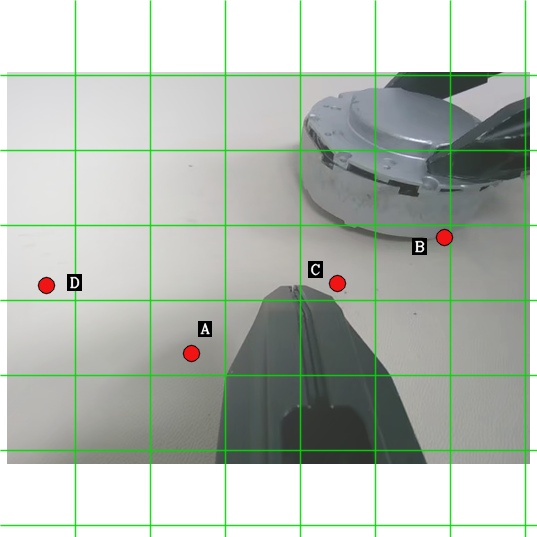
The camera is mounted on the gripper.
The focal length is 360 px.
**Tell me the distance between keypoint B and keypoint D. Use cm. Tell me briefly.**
~17.1 cm

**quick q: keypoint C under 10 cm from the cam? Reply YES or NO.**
NO

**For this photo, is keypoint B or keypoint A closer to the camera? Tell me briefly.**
It's keypoint A.

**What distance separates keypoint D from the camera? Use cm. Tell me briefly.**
Close to 13.1 cm.

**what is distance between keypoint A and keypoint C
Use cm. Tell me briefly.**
6.3 cm or so.

